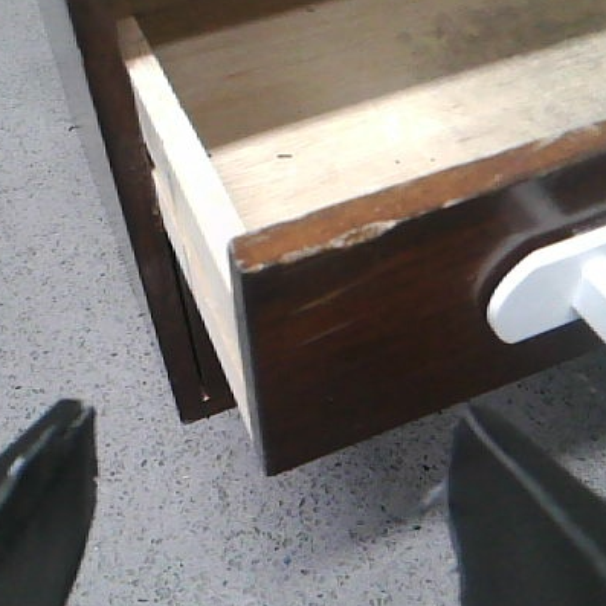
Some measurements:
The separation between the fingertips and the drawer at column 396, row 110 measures 0.196 meters.
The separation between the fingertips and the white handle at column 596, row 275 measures 0.087 meters.
